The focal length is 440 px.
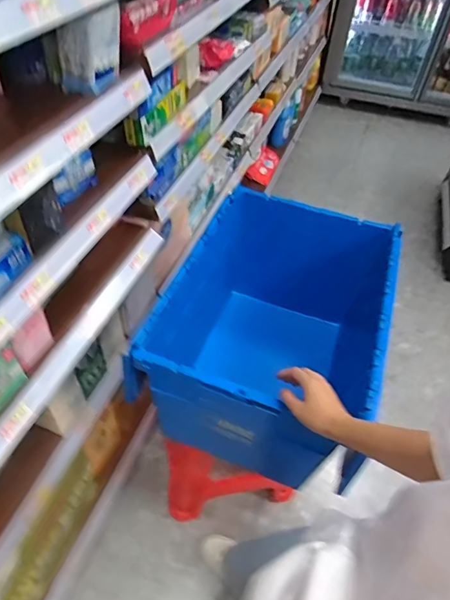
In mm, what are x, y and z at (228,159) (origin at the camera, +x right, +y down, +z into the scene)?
(8, -578, 1812)

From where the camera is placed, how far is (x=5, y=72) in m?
0.747

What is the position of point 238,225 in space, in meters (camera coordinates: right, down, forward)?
(0.033, -0.199, 1.187)

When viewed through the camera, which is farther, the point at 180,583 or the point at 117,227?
the point at 180,583

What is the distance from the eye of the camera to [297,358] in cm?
132.1

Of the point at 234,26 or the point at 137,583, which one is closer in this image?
the point at 137,583

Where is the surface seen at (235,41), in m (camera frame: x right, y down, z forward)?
(0.028, -0.811, 1.385)

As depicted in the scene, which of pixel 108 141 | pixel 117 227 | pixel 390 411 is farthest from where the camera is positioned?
pixel 390 411

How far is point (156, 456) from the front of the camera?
1475 mm

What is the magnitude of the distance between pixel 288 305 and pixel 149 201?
511mm

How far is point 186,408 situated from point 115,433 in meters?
0.543

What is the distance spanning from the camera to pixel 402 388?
5.911 ft

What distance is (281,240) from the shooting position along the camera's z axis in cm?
120.2

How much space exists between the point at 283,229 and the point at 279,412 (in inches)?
23.40

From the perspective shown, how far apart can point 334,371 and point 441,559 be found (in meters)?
1.083

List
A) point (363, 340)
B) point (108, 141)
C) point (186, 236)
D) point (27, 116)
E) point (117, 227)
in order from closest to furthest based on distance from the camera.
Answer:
point (27, 116), point (108, 141), point (117, 227), point (363, 340), point (186, 236)

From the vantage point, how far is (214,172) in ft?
5.426

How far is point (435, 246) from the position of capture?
8.209ft

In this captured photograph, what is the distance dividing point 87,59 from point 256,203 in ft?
1.824

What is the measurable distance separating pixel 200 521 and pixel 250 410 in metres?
0.813

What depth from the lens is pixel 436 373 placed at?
1890 mm

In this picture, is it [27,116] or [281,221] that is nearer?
[27,116]

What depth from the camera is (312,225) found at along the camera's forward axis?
3.773 feet
